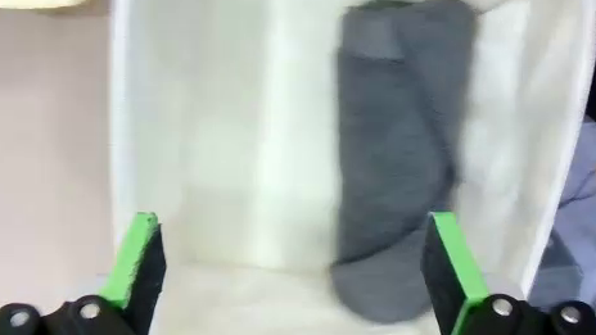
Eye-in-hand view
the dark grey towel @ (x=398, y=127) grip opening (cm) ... 7.0
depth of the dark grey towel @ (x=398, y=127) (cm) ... 24.6
